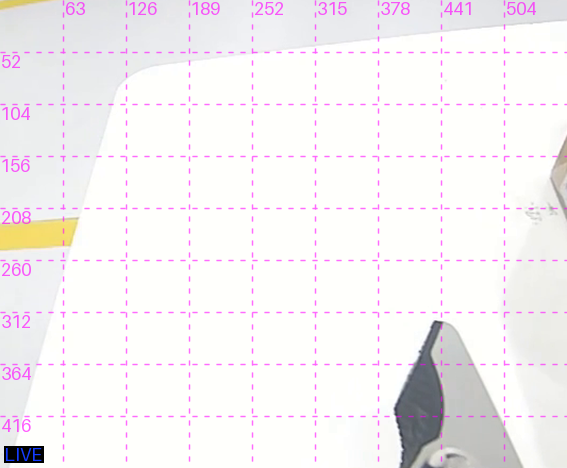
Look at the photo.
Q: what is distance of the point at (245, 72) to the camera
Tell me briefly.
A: Looks like 0.643 metres.
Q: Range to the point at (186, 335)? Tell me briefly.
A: Maybe 0.396 metres.
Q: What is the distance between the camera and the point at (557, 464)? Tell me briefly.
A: I'd estimate 0.331 metres.
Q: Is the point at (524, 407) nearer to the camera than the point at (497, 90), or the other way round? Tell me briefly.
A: Looks like the point at (524, 407).
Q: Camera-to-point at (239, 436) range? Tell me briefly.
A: I'd estimate 0.342 metres.
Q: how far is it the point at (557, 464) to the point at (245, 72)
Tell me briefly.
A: The distance is about 0.507 metres.
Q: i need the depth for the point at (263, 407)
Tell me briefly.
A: The depth is 0.356 metres.
